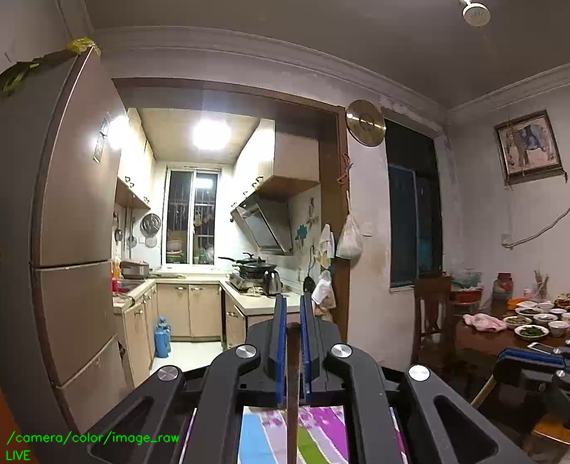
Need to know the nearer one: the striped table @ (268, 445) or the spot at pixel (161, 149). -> The striped table @ (268, 445).
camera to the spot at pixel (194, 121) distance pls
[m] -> Roughly 2.18 m.
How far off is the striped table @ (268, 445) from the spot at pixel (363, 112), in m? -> Roughly 1.89 m.
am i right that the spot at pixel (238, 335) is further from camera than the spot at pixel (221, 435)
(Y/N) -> Y.
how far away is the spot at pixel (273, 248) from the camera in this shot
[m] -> Roughly 2.54 m.
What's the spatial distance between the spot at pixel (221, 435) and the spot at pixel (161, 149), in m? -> Roughly 3.28 m.
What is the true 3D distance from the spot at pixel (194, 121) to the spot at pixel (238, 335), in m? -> Roughly 1.95 m.
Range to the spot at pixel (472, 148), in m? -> Roughly 1.82 m.
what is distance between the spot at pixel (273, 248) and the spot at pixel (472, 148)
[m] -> Roughly 2.22 m.
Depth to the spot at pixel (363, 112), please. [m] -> Roughly 1.62 m.
